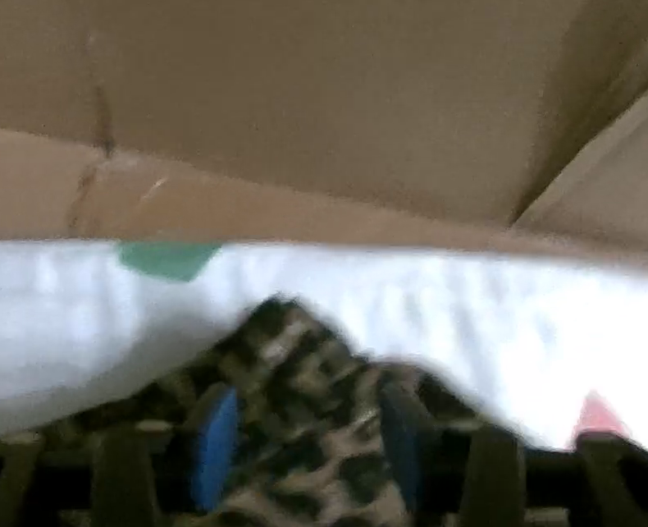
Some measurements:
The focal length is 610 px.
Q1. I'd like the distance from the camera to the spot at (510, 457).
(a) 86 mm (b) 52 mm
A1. (a)

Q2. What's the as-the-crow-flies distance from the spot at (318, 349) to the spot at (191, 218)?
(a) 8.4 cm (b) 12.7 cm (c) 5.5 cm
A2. (a)

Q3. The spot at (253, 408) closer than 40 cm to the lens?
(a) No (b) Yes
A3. (b)

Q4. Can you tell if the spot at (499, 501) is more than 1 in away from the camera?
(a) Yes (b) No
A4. (a)

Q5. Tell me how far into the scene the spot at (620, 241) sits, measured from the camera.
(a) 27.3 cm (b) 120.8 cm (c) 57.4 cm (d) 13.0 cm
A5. (a)

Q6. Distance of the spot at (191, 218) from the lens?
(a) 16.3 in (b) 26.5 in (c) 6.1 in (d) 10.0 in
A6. (d)

